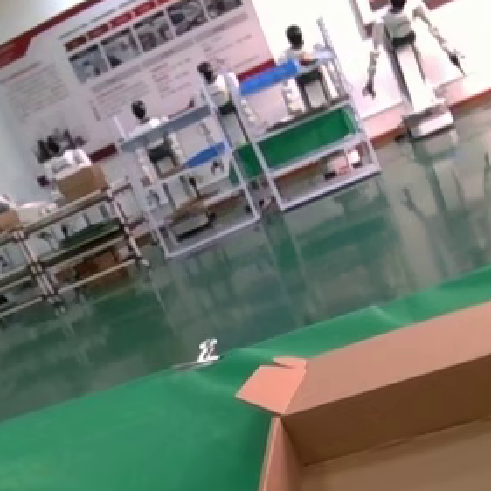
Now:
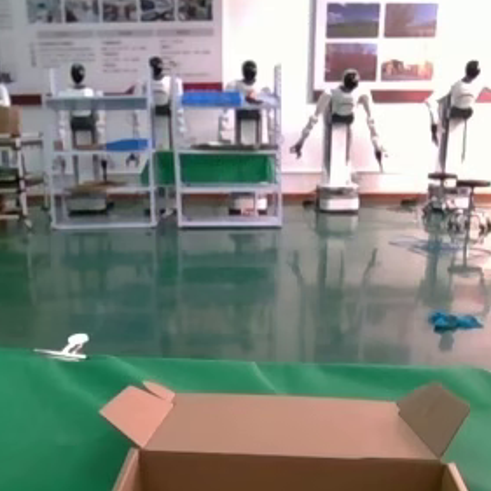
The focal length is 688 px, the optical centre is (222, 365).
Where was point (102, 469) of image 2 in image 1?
[256, 446]
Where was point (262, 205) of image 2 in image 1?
[355, 158]
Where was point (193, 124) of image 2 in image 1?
[260, 110]
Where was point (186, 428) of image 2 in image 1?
[320, 385]
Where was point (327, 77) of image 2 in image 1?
[373, 7]
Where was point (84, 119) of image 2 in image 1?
[160, 148]
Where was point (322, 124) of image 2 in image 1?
[385, 55]
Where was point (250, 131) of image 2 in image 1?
[317, 92]
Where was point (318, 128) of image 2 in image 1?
[383, 60]
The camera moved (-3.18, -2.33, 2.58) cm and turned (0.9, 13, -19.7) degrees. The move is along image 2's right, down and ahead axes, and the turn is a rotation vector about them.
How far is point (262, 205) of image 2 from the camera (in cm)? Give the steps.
In image 1: (355, 158)
Lens distortion: small
Corrected for the turn = (355, 158) rotated by (-0.9, -13, 19.7) degrees = (258, 204)
Parallax in x = 258 - 262 = -4 px, too small to triangulate
Estimated depth ≈ 557.9 cm
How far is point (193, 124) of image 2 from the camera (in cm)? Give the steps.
In image 1: (260, 110)
Lens distortion: small
Corrected for the turn = (260, 110) rotated by (-0.9, -13, 19.7) degrees = (188, 123)
Parallax in x = 188 - 193 = -5 px, too small to triangulate
Estimated depth ≈ 529.5 cm
